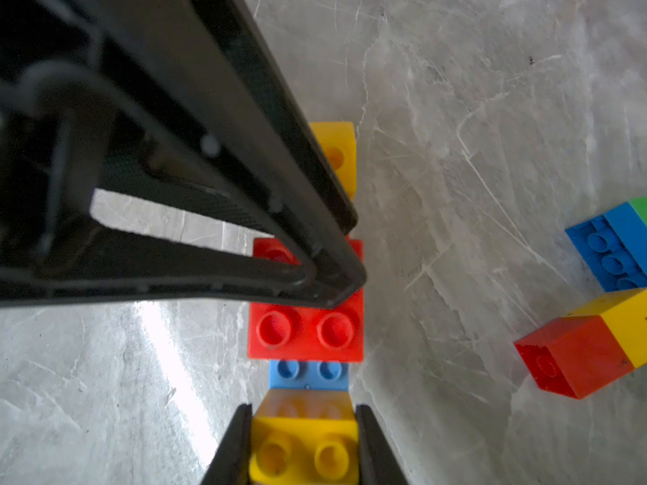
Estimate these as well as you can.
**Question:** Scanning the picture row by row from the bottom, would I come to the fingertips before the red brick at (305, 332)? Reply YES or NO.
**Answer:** YES.

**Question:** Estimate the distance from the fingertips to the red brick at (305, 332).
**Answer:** About 3.5 centimeters from the red brick at (305, 332).

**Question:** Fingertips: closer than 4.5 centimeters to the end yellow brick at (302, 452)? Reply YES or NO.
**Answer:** YES

